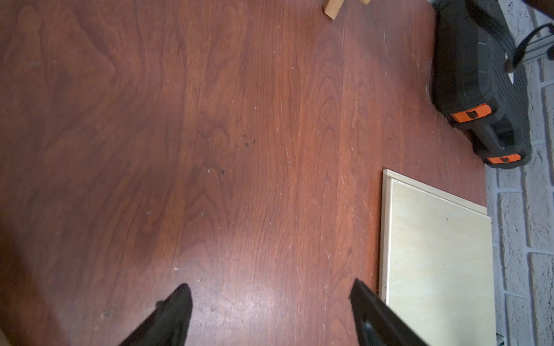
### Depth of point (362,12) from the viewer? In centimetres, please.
Around 30.2 centimetres

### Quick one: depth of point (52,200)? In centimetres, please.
Around 11.7 centimetres

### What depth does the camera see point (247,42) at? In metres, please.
Around 0.194 metres

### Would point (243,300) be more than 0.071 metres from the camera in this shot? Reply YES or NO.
YES

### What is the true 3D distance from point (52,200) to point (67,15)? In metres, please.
Around 0.114 metres

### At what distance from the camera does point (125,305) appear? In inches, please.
Around 5.1 inches

